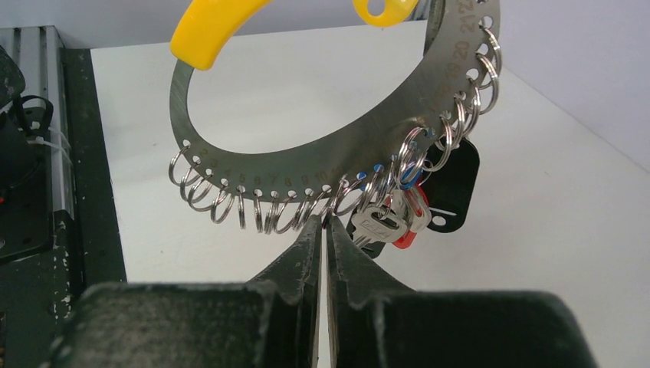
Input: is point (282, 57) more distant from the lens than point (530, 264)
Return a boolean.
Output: true
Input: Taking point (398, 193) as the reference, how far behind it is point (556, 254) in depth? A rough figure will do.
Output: about 230 millimetres
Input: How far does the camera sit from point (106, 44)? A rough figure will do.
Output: about 539 millimetres
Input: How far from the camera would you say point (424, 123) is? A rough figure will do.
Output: about 129 millimetres
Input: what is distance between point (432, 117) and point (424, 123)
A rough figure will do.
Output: about 4 millimetres
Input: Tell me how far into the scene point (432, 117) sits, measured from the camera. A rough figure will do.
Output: about 127 millimetres
